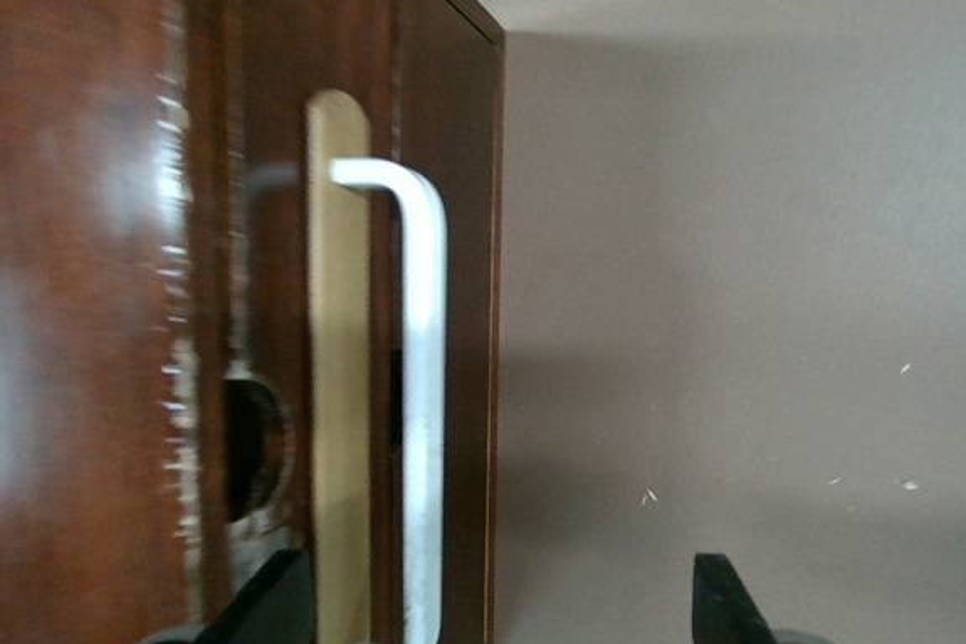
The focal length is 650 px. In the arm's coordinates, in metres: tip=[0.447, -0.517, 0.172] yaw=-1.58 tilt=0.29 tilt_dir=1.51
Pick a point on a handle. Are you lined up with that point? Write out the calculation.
Handle: at (422, 421)
Where the gripper would land: (620, 438)
Offset right in the picture: about -0.031 m
Offset up in the picture: about 0.038 m
Picture right, in the arm's axes = (cos(yaw), sin(yaw)) = (cos(-1.58), sin(-1.58)) = (-0.009, -1.000)
Picture up, in the arm's axes = (-sin(yaw), cos(yaw)) = (1.000, -0.009)
Move = offset right * picture right + offset up * picture up = -0.031 * (-0.009, -1.000) + 0.038 * (1.000, -0.009) = (0.038, 0.031) m
New position = tip + move = (0.447, -0.517) + (0.038, 0.031) = (0.485, -0.486) m
Distance to move = sqrt(0.038^2 + 0.031^2) = 0.049 m
Lined up (within 0.02 m)? 0.049 >= 0.02, so no
